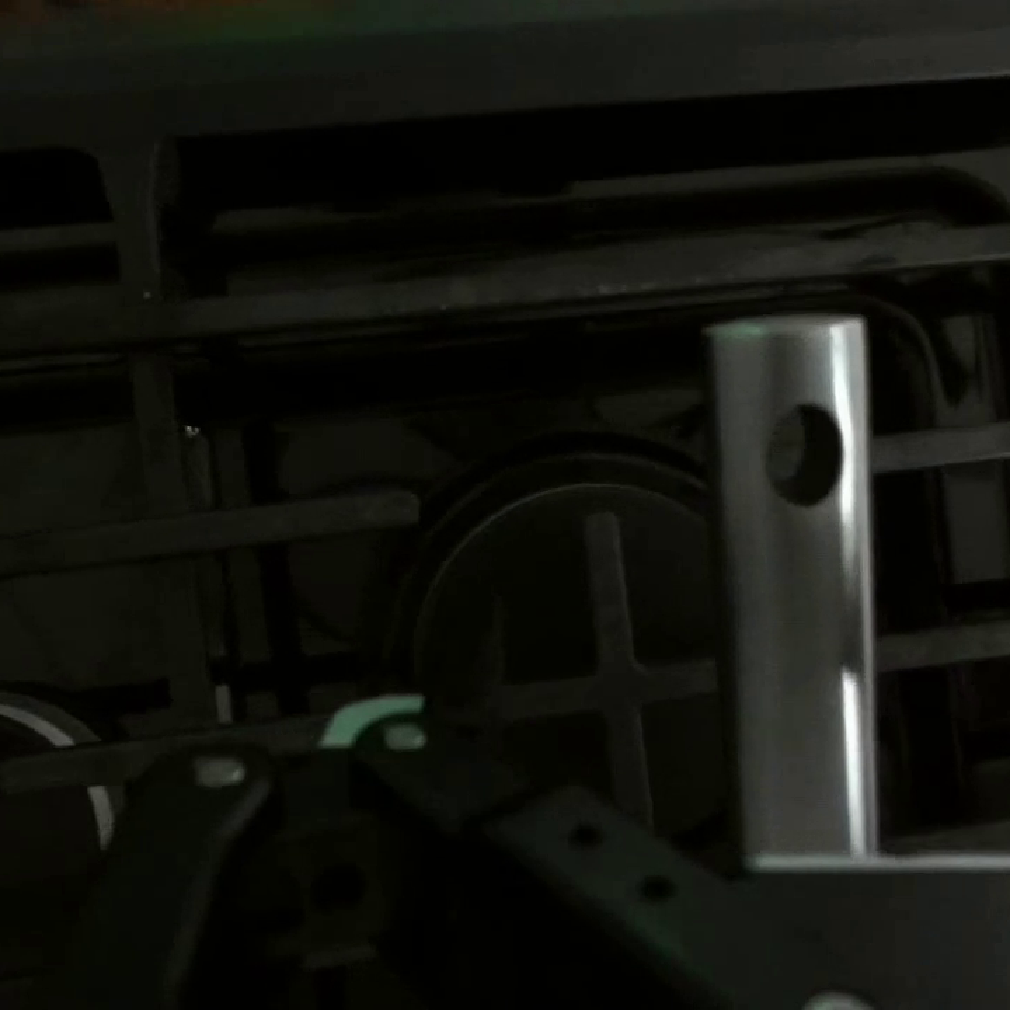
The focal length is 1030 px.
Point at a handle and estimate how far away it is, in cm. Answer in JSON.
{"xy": [800, 616], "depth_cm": 15.4}
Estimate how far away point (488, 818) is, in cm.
9.5
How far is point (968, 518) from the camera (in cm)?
31.4
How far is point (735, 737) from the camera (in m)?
0.165
